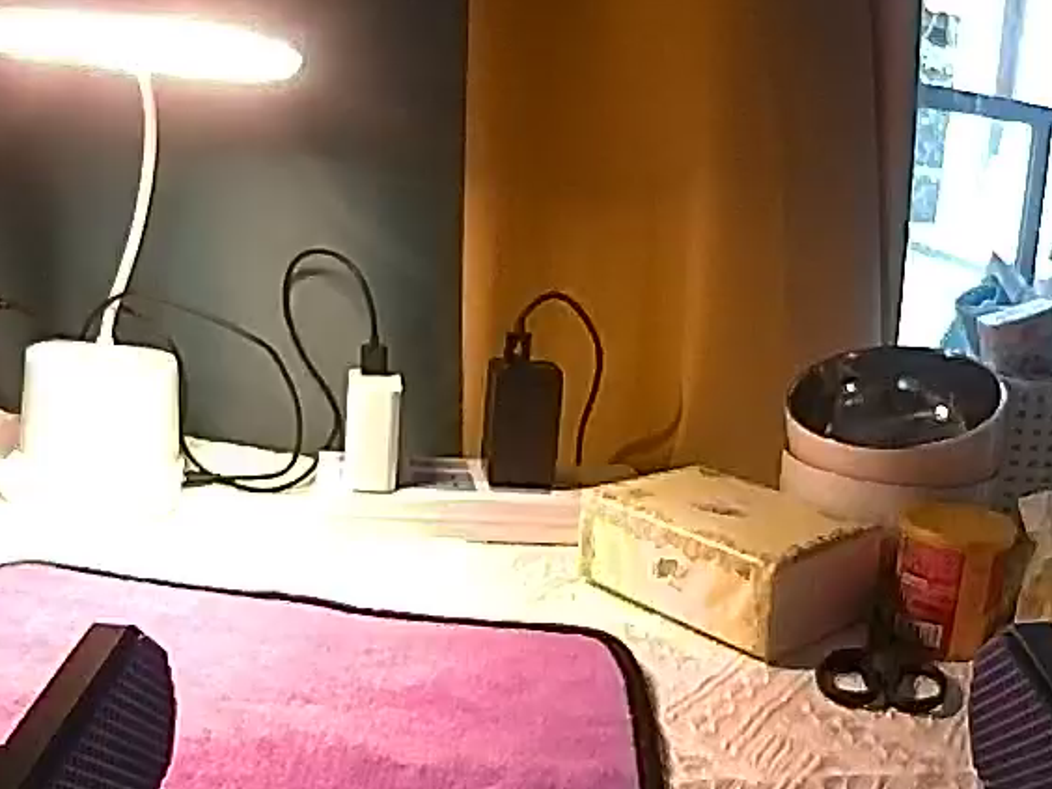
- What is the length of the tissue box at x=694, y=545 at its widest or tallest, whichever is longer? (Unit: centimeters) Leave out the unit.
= 14.9
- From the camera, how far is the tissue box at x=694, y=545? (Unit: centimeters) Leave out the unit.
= 51.3
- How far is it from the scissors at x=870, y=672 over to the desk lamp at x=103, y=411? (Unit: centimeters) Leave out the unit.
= 42.4
